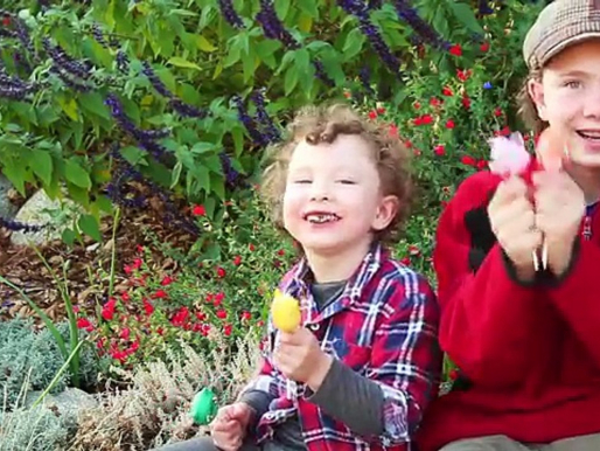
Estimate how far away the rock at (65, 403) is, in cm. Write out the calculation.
Edge pixels: (26, 398), (95, 402)
True span ≈ 21.6 cm
Span in the image = √((95 - 26)² + (402 - 398)²) = 69 px
Focal length ≈ 1240 px
Distance = focal length · true span / span in the image = 1240 · 21.6 / 69 = 388.2 cm
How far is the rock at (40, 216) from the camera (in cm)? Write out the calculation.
Edge pixels: (39, 189), (39, 245)
True span ≈ 24.0 cm
Span in the image = 245 - 189 = 56 px
Distance = focal length · true span / span in the image = 1240 · 24.0 / 56 = 531.4 cm
